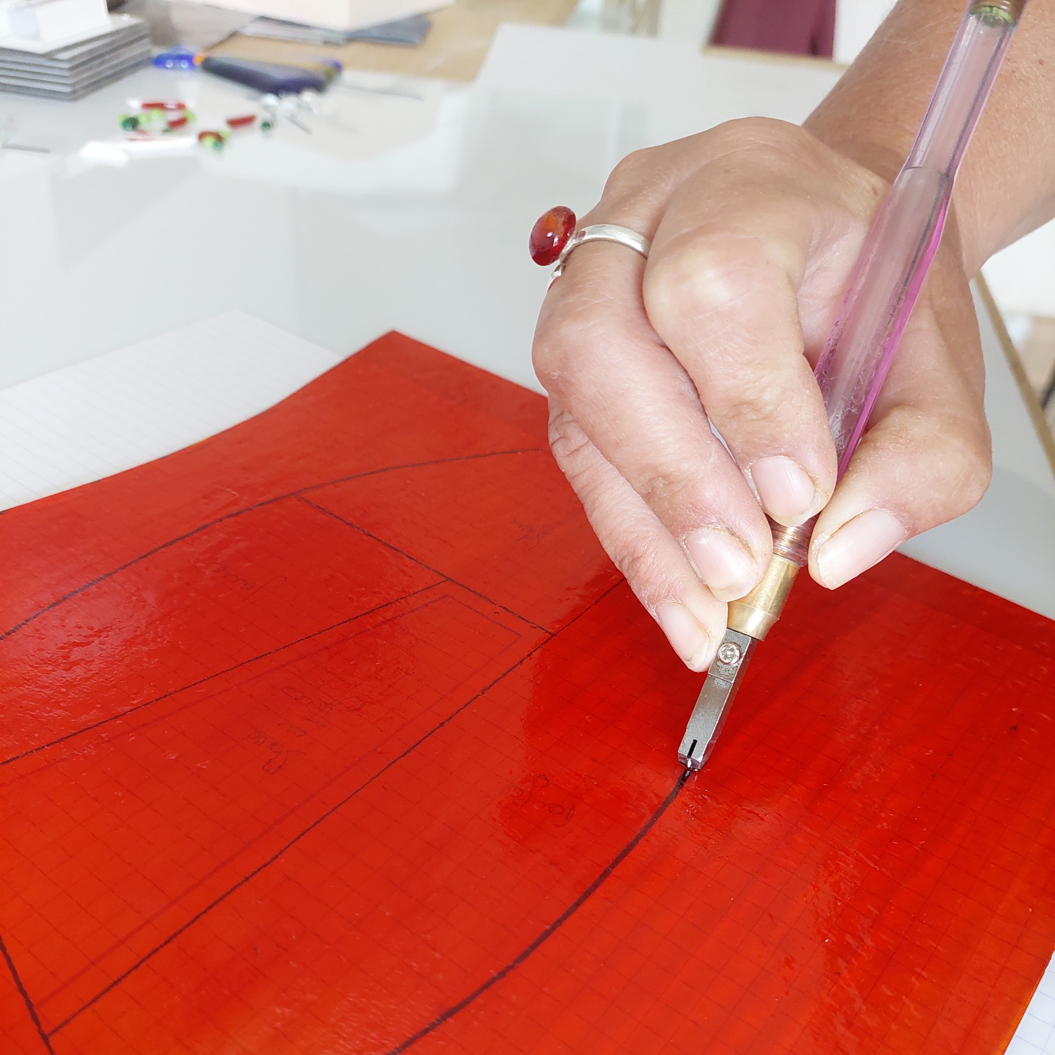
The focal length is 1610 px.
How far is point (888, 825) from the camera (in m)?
0.290
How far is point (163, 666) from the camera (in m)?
0.307
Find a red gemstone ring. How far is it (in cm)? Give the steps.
Pixel: (568, 240)
Endpoints: (531, 238), (647, 238)
Size in pixels = 647 - 531 = 116 px
True size ≈ 2.2 cm
Distance = focal length × true size / size in pixels = 1610 × 2.2 / 116 = 30.5 cm
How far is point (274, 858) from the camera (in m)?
0.274
